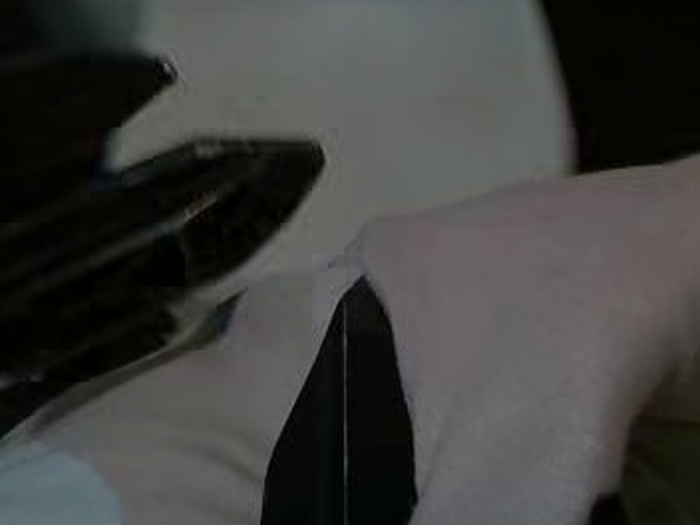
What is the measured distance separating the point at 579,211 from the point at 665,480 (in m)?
0.04

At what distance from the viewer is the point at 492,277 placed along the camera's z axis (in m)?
0.09

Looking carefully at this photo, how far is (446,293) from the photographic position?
3.46 inches

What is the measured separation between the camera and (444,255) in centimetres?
9.4

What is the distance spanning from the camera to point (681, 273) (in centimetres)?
8.3

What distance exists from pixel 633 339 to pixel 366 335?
0.03 m

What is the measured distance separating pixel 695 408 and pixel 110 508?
0.08m

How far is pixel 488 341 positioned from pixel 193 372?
0.07 metres

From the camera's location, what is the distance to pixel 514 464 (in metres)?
0.07

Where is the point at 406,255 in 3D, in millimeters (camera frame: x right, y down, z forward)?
(7, -1, 97)

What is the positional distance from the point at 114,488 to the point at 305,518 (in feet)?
0.18

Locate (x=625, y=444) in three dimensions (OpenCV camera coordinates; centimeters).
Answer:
(2.3, 1.5, 6.9)

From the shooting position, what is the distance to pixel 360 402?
3.08 inches

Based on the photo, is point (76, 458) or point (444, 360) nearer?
point (444, 360)

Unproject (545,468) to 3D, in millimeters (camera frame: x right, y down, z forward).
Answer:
(16, 16, 66)

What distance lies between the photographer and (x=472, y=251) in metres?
0.09

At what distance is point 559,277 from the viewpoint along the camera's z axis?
8.4 centimetres

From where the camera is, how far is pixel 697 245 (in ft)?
0.29

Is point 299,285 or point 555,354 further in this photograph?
point 299,285
